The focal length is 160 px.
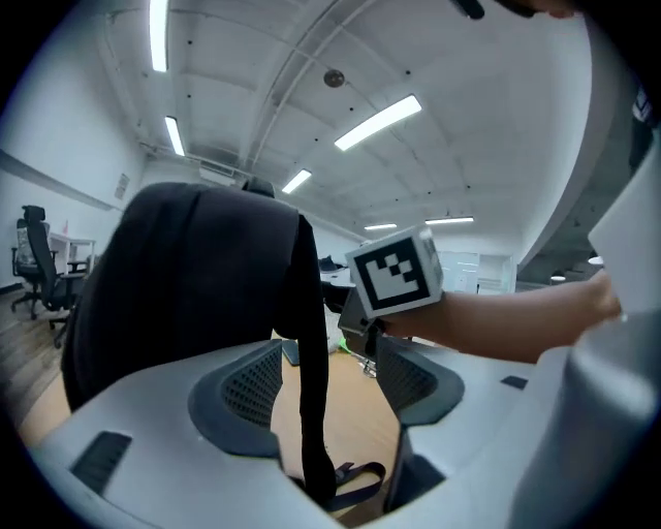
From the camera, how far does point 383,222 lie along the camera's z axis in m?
6.053

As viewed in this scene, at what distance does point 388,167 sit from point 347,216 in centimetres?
273.4

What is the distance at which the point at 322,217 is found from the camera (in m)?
5.152

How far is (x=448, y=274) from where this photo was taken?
4.116 m

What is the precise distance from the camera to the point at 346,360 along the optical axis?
1.894 ft

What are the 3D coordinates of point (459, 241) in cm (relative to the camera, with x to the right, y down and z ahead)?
(403.0, -72.1, 409.6)

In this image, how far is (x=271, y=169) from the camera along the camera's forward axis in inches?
154.16

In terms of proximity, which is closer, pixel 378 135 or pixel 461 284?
pixel 378 135

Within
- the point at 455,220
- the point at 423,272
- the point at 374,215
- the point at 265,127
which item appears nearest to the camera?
the point at 423,272

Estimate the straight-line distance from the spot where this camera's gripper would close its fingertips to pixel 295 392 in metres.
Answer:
0.392

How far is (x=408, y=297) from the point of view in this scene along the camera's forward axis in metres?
0.115

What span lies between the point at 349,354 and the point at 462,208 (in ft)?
17.431

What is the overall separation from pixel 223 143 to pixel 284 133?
149.4cm

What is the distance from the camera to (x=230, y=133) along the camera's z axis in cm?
234.1

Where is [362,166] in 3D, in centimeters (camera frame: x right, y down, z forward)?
(72.8, -228.9, 329.5)

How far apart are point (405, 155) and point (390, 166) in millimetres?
476

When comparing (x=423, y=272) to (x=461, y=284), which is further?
(x=461, y=284)

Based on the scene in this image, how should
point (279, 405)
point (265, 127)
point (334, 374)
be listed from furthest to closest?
point (265, 127), point (334, 374), point (279, 405)

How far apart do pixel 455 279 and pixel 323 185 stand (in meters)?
4.886

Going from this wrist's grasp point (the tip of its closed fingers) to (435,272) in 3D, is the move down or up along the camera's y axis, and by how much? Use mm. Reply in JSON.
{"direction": "up", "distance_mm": 47}

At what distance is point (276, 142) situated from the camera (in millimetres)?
2802

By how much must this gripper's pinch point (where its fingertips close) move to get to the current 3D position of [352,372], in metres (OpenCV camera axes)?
(0.070, 0.339, 0.386)

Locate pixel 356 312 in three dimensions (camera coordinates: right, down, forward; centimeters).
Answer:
(2.4, 4.6, 14.3)

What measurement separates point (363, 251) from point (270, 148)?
4.188 m

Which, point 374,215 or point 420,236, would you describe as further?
point 374,215

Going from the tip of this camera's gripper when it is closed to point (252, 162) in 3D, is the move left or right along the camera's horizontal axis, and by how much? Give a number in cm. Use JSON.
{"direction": "left", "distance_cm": 207.7}

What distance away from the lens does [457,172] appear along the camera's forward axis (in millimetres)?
2537
